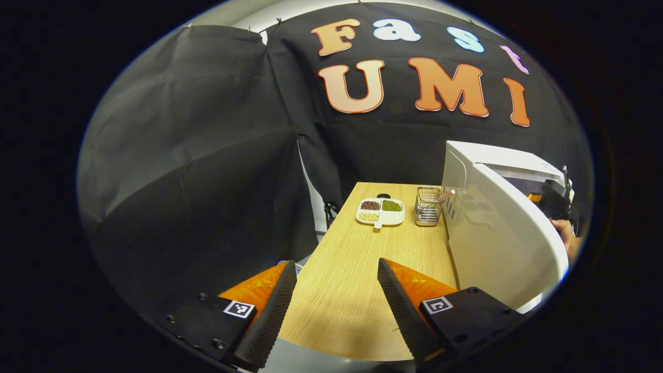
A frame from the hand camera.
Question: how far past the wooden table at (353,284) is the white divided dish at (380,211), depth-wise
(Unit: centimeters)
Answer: Approximately 22.5 centimetres.

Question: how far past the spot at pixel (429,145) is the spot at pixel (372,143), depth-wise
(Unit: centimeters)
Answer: Approximately 11.2 centimetres.

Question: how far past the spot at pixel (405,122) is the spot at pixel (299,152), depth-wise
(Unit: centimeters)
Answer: Approximately 28.0 centimetres.

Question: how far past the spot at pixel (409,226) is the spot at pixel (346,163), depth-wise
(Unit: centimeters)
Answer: Approximately 47.0 centimetres.

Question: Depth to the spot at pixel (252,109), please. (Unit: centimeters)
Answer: Approximately 60.3 centimetres.

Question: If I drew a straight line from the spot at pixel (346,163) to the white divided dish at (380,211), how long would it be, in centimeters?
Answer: Approximately 47.3 centimetres.

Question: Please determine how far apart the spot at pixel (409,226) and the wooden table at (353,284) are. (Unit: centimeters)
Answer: Approximately 26.4 centimetres.

